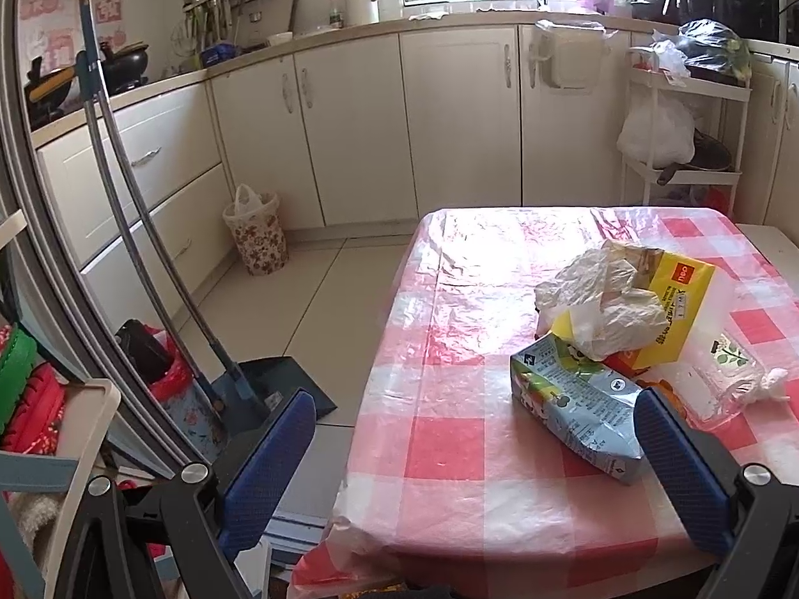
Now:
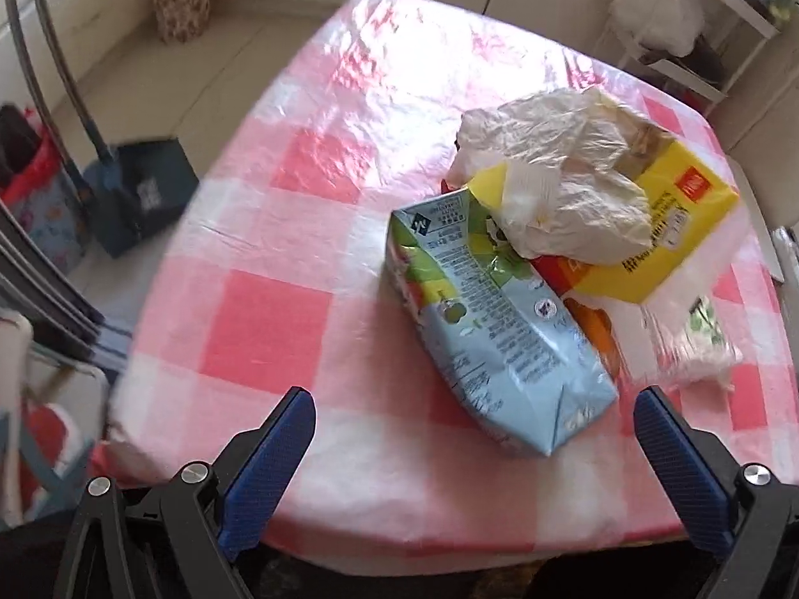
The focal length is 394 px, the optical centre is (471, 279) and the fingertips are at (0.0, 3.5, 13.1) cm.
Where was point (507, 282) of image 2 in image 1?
[590, 377]
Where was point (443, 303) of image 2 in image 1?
[555, 398]
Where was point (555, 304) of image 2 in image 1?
[623, 380]
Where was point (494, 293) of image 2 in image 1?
[584, 386]
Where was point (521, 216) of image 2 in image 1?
[586, 337]
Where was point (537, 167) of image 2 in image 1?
[587, 305]
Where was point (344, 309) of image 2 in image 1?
[494, 425]
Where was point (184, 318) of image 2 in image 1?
[385, 448]
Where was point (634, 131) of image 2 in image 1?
[638, 258]
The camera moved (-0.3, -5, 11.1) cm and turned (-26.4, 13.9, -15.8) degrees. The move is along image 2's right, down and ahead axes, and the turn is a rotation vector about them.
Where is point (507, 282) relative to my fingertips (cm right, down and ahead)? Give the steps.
Match in image 1: (590, 377)
Lens distortion: too large to triangulate
Depth by eye ≈ 18.4 cm
Right of the camera = (x − centre x) × depth / focal length = (507 − 471) × 18.4 / 394 = 1.7 cm
Down from the camera = (y − centre y) × depth / focal length = (282 − 279) × 18.4 / 394 = 0.1 cm
Offset = (right, down, depth) − fingertips = (1.7, 0.1, 18.4) − (0.0, 3.5, 13.1) = (1.7, -3.4, 5.3) cm
If I closed now, would that point be between the fingertips? no
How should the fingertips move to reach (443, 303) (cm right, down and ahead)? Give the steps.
Match in image 1: (555, 398)
Lens distortion: too large to triangulate
Depth by eye ≈ 16.7 cm
Right of the camera = (x − centre x) × depth / focal length = (443 − 471) × 16.7 / 394 = -1.2 cm
Down from the camera = (y − centre y) × depth / focal length = (303 − 279) × 16.7 / 394 = 1.0 cm
Offset = (right, down, depth) − fingertips = (-1.2, 1.0, 16.7) − (0.0, 3.5, 13.1) = (-1.2, -2.5, 3.6) cm
If I closed now, would that point be between the fingertips? no
